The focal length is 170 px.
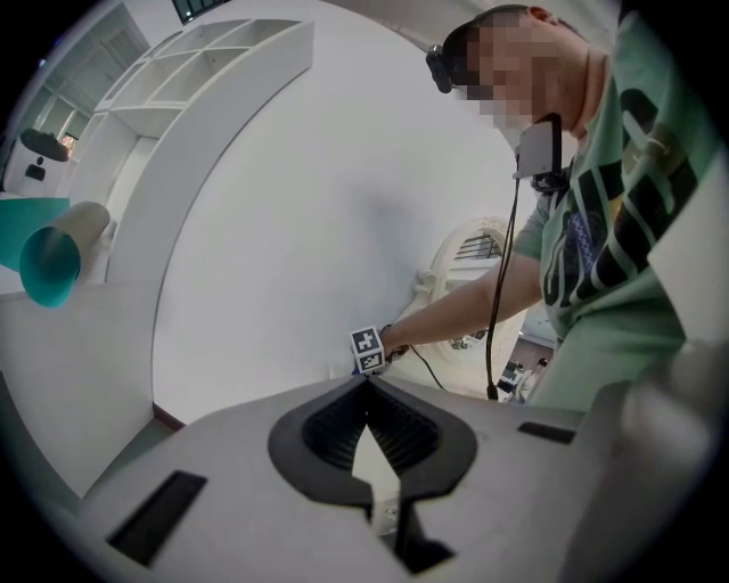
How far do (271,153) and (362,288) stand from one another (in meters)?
0.589

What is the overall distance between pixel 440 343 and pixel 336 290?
0.439 m

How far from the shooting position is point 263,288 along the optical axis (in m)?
0.518

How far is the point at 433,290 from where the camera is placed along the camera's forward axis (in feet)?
1.946

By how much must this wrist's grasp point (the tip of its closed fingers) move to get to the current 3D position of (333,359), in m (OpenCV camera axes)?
(-0.118, 0.187, 0.476)

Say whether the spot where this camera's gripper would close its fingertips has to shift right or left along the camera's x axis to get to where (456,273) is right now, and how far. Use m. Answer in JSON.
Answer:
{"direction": "right", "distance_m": 0.378}

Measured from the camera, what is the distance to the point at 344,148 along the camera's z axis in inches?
20.45

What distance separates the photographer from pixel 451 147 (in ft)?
1.987

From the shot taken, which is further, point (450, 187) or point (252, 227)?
point (450, 187)

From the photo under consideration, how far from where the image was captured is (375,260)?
58.4 cm

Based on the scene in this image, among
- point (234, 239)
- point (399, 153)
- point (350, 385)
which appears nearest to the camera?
point (350, 385)

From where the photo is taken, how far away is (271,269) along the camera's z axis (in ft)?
1.701

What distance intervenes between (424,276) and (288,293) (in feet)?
1.538

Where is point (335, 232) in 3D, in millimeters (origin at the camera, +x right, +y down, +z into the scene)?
(-95, -195, 548)

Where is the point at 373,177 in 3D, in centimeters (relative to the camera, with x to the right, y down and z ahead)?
(3.2, -41.3, 55.2)

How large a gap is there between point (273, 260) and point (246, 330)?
10.20 inches

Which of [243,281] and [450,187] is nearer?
[243,281]

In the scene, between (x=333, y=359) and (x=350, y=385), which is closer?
(x=350, y=385)

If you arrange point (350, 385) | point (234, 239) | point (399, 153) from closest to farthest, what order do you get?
point (350, 385) < point (234, 239) < point (399, 153)

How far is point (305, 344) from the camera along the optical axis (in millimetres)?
563

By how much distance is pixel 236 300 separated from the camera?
49.9 centimetres

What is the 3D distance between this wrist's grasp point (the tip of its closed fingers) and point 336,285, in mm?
474

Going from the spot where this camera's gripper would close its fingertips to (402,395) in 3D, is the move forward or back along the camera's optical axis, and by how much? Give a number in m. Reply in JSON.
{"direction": "back", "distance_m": 0.028}

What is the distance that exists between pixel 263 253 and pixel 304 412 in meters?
0.565

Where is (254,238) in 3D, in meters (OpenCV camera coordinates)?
(-0.357, -0.175, 0.496)

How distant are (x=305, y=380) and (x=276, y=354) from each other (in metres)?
0.145

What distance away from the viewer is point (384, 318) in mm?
611
